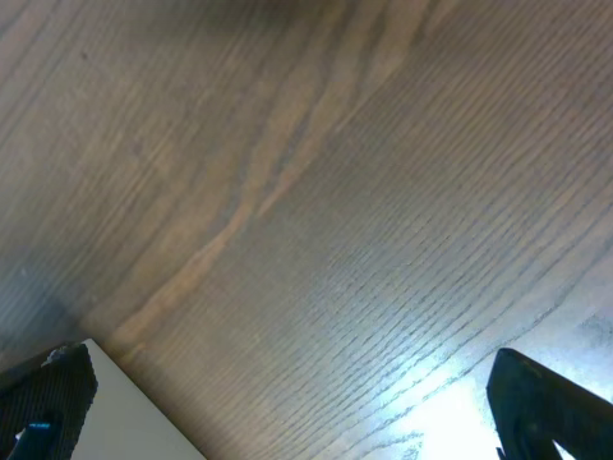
does the spot at (499, 270) exceed 20in in distance from the camera
Answer:
nope
distance from camera to the spot at (600, 336)? Round it.
Answer:
~10in
Please tell me the depth of the spot at (47, 225) as seen from the camera. Round it.
Answer:
~13in
how far is it the spot at (206, 245) to the spot at (328, 156)
Round it.
Answer:
~4in
From the camera, how far is the spot at (206, 245)? Round it.
Answer:
~11in
Depth to the spot at (507, 168), please. Round it.
Answer:
~10in
The spot at (507, 168) to the spot at (383, 92), how far? Round it.
Answer:
~3in
Compute the depth of the spot at (383, 92) in camera coordinates. Round it.
Answer:
~10in
